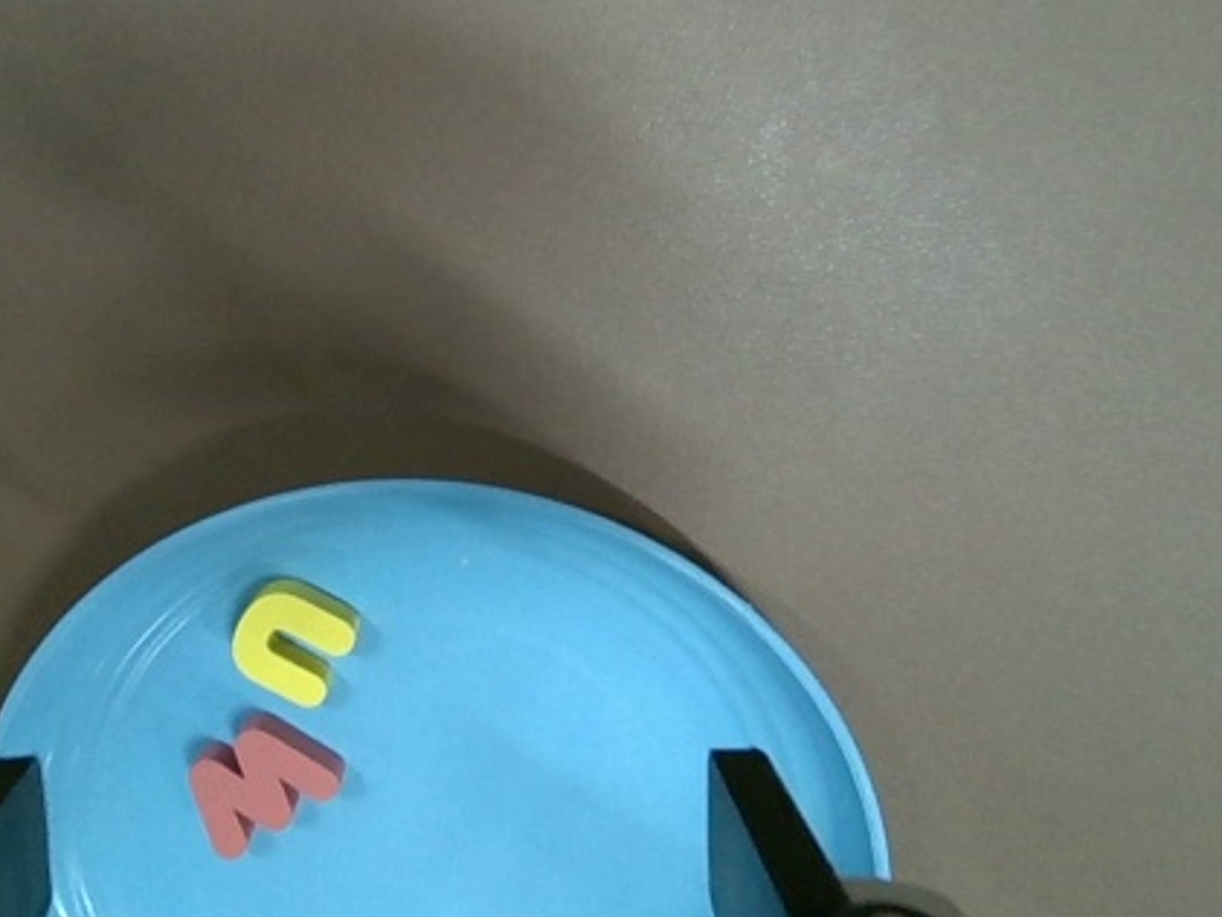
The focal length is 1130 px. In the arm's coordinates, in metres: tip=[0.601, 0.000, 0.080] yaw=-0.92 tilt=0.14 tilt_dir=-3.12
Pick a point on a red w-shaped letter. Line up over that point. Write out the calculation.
Red w-shaped letter: at (251, 782)
Spot straight below the gripper: (427, 561)
Error right in the image: about -0.041 m
Error up in the image: about -0.053 m
Image right, in the arm's axes = (cos(yaw), sin(yaw)) = (cos(-0.92), sin(-0.92)) = (0.606, -0.796)
Image up, in the arm's axes = (-sin(yaw), cos(yaw)) = (0.796, 0.606)
Move = error right * image right + error up * image up = -0.041 * (0.606, -0.796) + (-0.053) * (0.796, 0.606) = (-0.067, 0.001) m
Target = tip + move = (0.601, 0.000) + (-0.067, 0.001) = (0.534, 0.001) m
Length of the move = sqrt((-0.067)^2 + 0.001^2) = 0.067 m
Lined up to begin with (within 0.02 m)? 0.067 >= 0.02, so no
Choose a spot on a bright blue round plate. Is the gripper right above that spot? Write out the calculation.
Bright blue round plate: at (494, 889)
Spot straight below the gripper: (427, 561)
Error right in the image: about 0.014 m
Error up in the image: about -0.082 m
Image right, in the arm's axes = (cos(yaw), sin(yaw)) = (cos(-0.92), sin(-0.92)) = (0.606, -0.796)
Image up, in the arm's axes = (-sin(yaw), cos(yaw)) = (0.796, 0.606)
Move = error right * image right + error up * image up = 0.014 * (0.606, -0.796) + (-0.082) * (0.796, 0.606) = (-0.057, -0.061) m
Target = tip + move = (0.601, 0.000) + (-0.057, -0.061) = (0.544, -0.061) m
Length of the move = sqrt((-0.057)^2 + (-0.061)^2) = 0.083 m
Lined up (within 0.02 m)? 0.083 >= 0.02, so no
